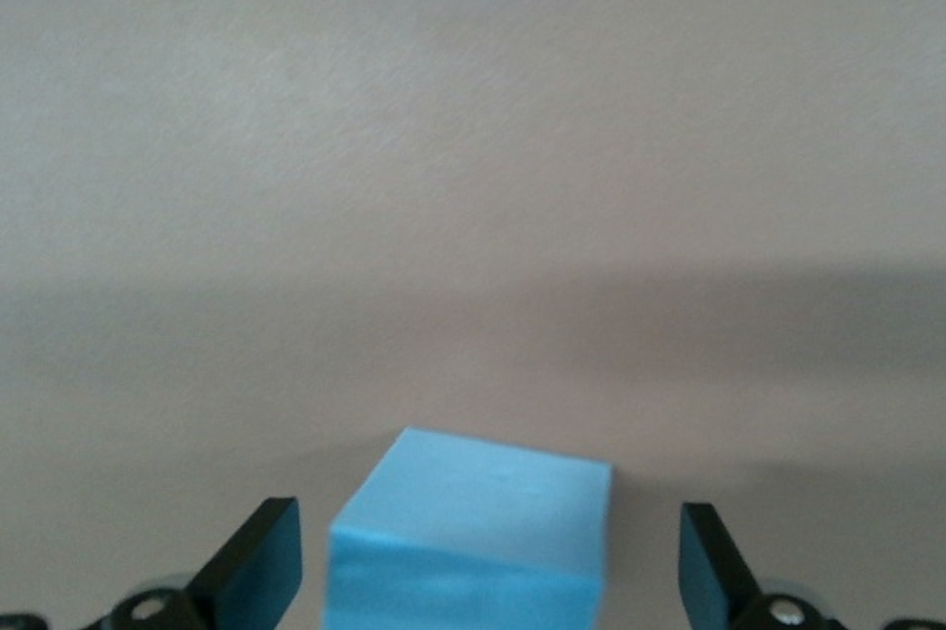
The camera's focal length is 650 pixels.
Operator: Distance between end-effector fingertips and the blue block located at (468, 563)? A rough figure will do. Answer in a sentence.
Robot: The blue block located at (468, 563) is located 0.03 metres from the end effector's fingertips.
